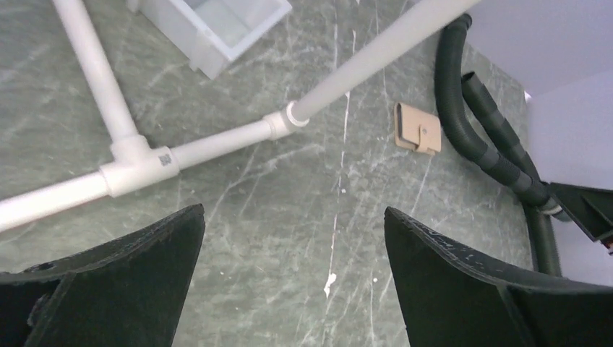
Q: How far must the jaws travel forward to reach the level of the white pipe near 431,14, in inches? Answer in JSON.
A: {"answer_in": 5.5}
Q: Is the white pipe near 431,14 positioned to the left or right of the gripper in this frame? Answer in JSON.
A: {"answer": "right"}
